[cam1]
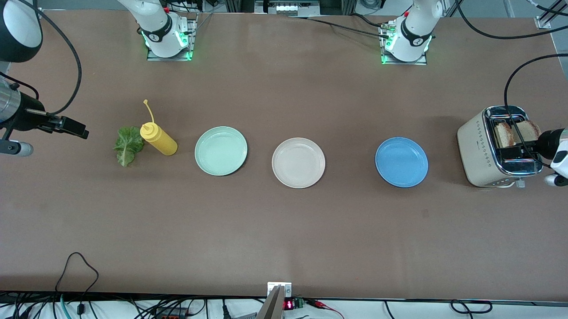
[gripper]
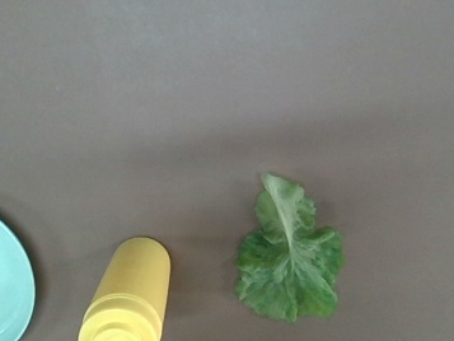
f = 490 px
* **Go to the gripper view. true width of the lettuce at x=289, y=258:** 11 centimetres
